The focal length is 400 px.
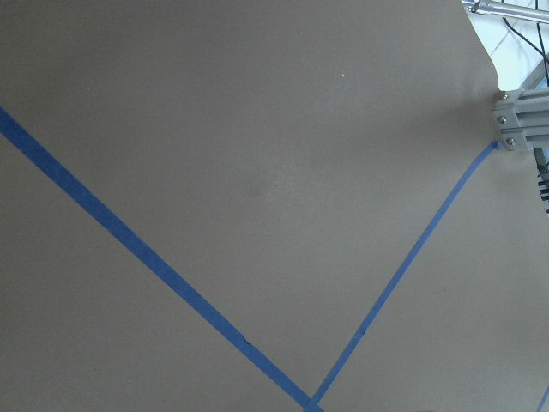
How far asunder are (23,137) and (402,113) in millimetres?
316

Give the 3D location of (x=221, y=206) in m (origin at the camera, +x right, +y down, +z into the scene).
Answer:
(-0.039, -0.001, 0.296)

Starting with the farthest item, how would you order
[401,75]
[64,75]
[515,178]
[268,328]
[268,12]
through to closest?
1. [515,178]
2. [401,75]
3. [268,328]
4. [268,12]
5. [64,75]

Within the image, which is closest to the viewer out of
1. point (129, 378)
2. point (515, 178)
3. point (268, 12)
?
point (129, 378)

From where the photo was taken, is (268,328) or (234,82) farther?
(268,328)

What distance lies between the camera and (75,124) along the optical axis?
24.2 cm

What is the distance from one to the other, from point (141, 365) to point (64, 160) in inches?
5.73

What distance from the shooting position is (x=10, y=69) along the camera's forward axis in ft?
0.730

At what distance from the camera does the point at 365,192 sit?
0.370 meters

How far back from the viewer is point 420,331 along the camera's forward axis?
428mm

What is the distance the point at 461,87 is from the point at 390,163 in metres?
0.134

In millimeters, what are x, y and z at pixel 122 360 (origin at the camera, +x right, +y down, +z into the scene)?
(-103, 103, 268)

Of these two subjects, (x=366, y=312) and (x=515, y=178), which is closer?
(x=366, y=312)

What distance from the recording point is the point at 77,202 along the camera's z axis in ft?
0.807

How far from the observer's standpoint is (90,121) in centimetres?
24.6

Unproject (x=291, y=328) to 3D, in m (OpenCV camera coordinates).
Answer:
(0.014, 0.102, 0.338)

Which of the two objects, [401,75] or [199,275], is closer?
[199,275]

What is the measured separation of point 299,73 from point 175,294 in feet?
0.646

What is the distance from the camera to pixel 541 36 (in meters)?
0.677

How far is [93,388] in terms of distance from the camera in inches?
10.21

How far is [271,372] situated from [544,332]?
0.463 metres

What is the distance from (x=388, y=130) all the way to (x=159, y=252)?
0.781 feet

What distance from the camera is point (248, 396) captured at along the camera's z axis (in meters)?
0.321
